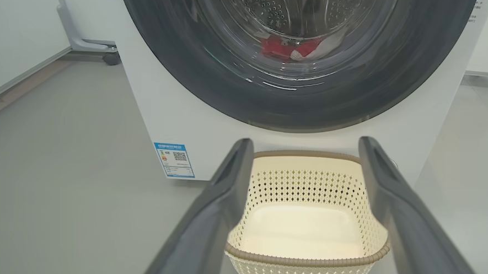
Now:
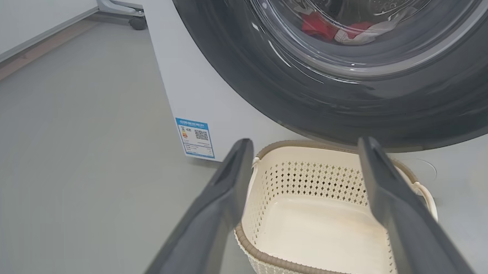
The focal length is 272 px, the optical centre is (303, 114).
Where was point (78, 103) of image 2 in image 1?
[58, 140]
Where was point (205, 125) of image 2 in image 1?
[182, 146]
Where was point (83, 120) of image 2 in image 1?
[65, 155]
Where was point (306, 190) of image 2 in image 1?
[283, 197]
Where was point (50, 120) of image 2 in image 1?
[32, 158]
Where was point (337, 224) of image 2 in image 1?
[315, 224]
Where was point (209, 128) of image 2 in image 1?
[186, 149]
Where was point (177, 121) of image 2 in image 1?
[156, 145]
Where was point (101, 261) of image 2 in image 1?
out of view
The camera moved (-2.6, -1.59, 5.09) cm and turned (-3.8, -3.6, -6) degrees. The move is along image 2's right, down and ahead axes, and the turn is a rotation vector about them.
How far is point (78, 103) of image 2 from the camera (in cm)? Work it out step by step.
Same point in image 1: (58, 140)
Lens distortion: too large to triangulate
Depth by eye ~ 59.2 cm
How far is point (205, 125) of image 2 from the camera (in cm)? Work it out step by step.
Same point in image 1: (182, 146)
Lens distortion: small
Corrected for the turn = (182, 146) rotated by (3.8, 3.6, 6) degrees = (201, 116)
Parallax in y = 116 - 125 = -9 px, too small to triangulate
Depth by eye ~ 51.7 cm
